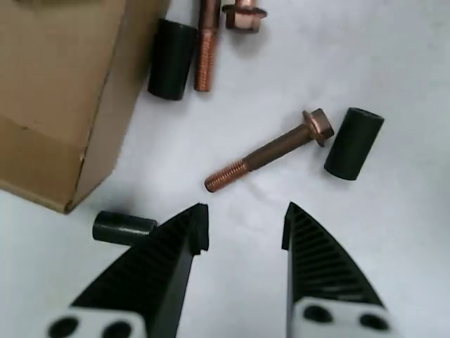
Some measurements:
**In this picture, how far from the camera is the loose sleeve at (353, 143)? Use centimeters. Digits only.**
16.6

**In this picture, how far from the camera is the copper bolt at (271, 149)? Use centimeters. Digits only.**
17.7

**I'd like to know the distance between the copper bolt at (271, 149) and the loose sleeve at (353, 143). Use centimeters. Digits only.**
4.3

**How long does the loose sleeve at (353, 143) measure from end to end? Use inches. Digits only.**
1.5

